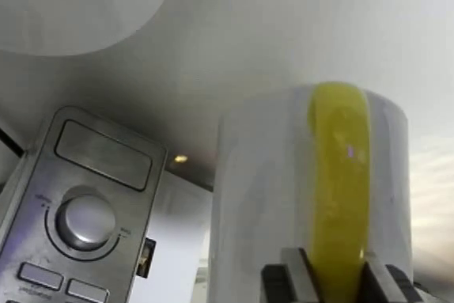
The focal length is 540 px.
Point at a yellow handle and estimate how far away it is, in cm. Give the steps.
Position in the image: (338, 110)
Opposite edges: (314, 200), (369, 201)
Apparent size = √((369 − 314)² + (201 − 200)²) = 55 px
True size ≈ 1.5 cm
Depth = focal length × true size / apparent size = 540 × 1.5 / 55 = 14.7 cm
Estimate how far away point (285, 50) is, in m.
0.285
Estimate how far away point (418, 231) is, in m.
0.437
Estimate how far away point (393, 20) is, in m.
0.256
